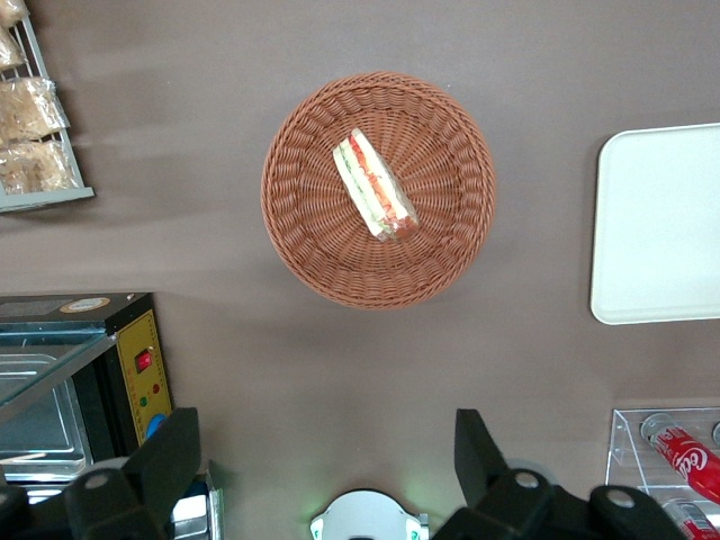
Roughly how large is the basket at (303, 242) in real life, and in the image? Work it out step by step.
Actual span ≈ 29.1 cm
Edges: (378, 72), (378, 308)
Span in pixels = 308 - 72 = 236 px
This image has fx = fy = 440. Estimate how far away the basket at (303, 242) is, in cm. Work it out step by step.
Distance from the camera = focal length · actual span / span in pixels = 440 · 29.1 / 236 = 54.3 cm
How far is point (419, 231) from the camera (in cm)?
59.5
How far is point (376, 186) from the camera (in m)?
0.496
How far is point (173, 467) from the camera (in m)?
0.128
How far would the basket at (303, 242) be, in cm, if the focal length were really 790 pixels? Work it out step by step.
Distance from the camera = focal length · actual span / span in pixels = 790 · 29.1 / 236 = 97.4 cm
